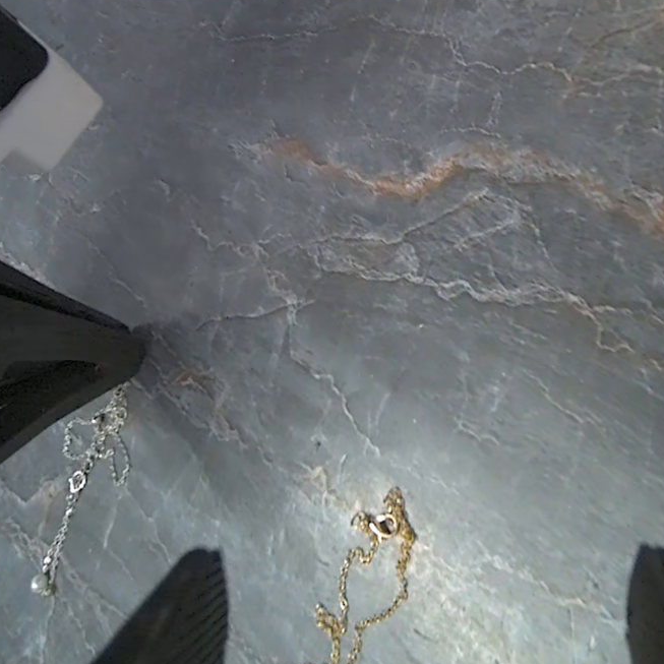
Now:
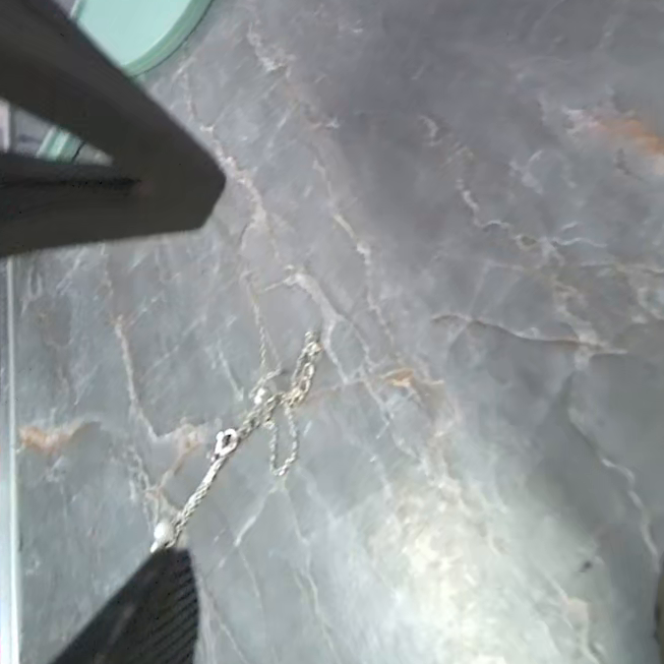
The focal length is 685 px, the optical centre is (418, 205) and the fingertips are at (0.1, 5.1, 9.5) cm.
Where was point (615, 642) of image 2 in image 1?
[343, 480]
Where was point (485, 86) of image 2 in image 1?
[194, 145]
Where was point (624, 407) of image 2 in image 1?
[320, 335]
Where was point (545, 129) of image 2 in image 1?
[239, 165]
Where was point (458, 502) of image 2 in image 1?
[239, 444]
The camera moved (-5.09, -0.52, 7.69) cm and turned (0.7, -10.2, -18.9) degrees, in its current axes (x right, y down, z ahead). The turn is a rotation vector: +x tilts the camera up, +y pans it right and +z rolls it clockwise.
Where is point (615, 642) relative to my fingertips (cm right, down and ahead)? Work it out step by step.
In image 1: (343, 480)
Lens distortion: small
Corrected for the turn = (343, 480) rotated by (-0.7, 10.2, 18.9) degrees = (377, 466)
Parallax in x = 377 − 615 = -238 px
Pixels from centre = 377 − 418 = -41 px
Depth = (focal length × move right − pixels from centre × move ahead) / parallax = (685 × (-5.09) − (-41) × 7.69) / (-238) = (-3486.65 − (-315.29)) / (-238) = -3171.36 / (-238) = 13.3 cm
Right of the camera ≈ 3.9 cm
Down from the camera ≈ 7.9 cm
Offset = (right, down, depth) − fingertips = (3.9, 7.9, 13.3) − (0.1, 5.1, 9.5) = (3.8, 2.8, 3.8) cm
Would closing now pinch that exact spot? no
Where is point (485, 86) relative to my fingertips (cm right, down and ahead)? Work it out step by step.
In image 1: (194, 145)
Lens distortion: small
Corrected for the turn = (194, 145) rotated by (-0.7, 10.2, 18.9) degrees = (349, 108)
Parallax in x = 349 − 485 = -136 px
Pixels from centre = 349 − 418 = -69 px
Depth = (focal length × move right − pixels from centre × move ahead) / parallax = (685 × (-5.09) − (-69) × 7.69) / (-136) = (-3486.65 − (-530.61)) / (-136) = -2956.04 / (-136) = 21.7 cm
Right of the camera ≈ 2.1 cm
Down from the camera ≈ -3.5 cm
Offset = (right, down, depth) − fingertips = (2.1, -3.5, 21.7) − (0.1, 5.1, 9.5) = (2.0, -8.6, 12.2) cm
Would closing now pinch that exact spot? no
